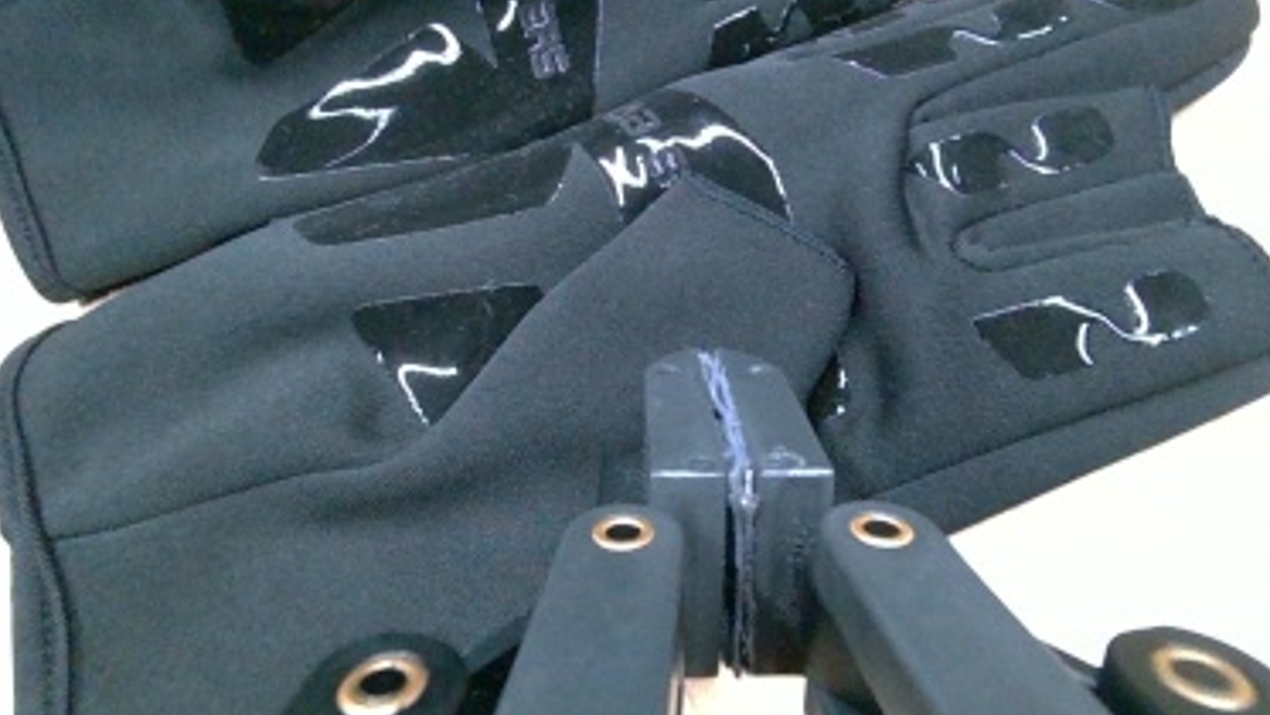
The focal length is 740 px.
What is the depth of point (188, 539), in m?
0.11
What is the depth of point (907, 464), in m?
0.12
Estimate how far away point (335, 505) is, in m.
0.11
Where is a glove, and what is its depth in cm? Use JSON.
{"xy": [308, 440], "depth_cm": 11.9}
